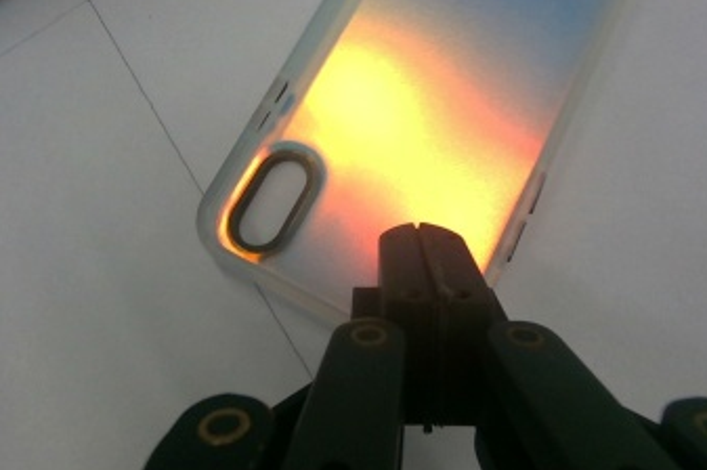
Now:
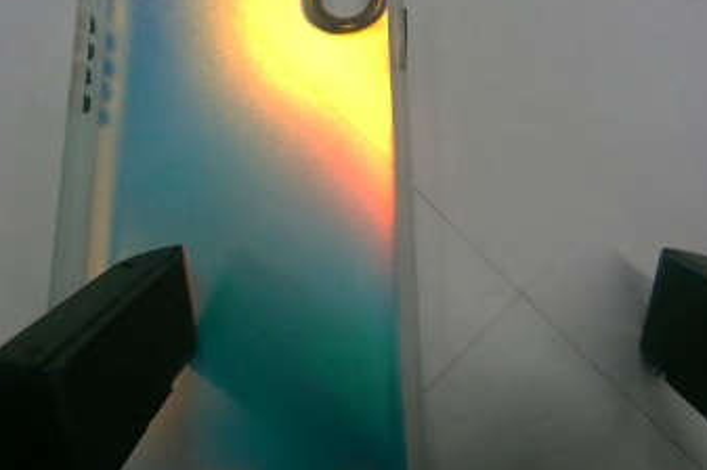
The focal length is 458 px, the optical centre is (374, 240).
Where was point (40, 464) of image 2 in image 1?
on the gripper
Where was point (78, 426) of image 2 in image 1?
on the gripper
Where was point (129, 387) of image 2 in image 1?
on the gripper
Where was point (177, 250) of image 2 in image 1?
on the gripper
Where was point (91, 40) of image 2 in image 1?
out of view
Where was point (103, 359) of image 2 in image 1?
on the gripper
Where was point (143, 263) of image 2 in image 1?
on the gripper
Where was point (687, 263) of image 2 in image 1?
on the gripper
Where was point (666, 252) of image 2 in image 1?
on the gripper
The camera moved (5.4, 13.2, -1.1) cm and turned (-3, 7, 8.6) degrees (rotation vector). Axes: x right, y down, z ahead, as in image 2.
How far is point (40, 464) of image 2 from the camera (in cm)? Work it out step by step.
In image 1: it moves with the camera, so can't triangulate
Depth ≈ 5.5 cm
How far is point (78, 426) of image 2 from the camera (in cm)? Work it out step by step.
In image 1: it moves with the camera, so can't triangulate
Depth ≈ 5.6 cm
